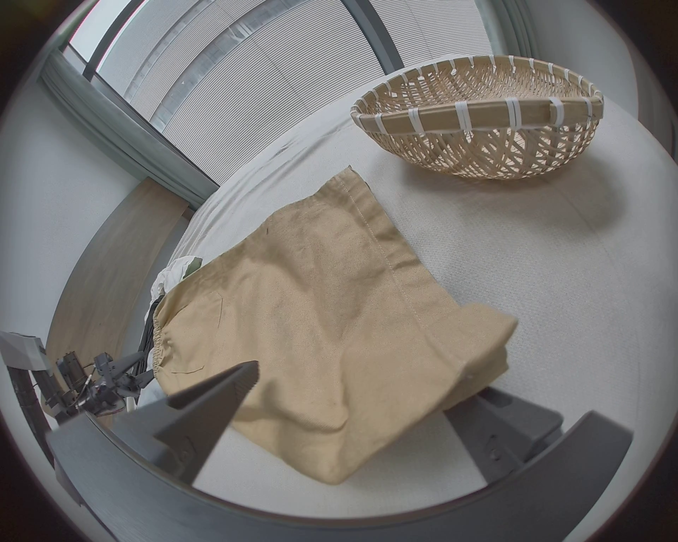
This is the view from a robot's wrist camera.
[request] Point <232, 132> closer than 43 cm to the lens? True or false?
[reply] false
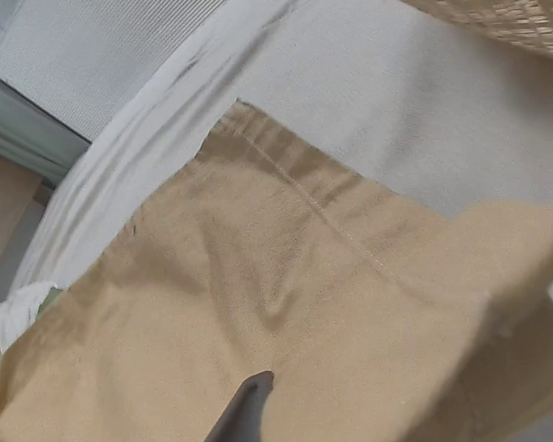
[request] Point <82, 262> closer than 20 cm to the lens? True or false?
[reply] false
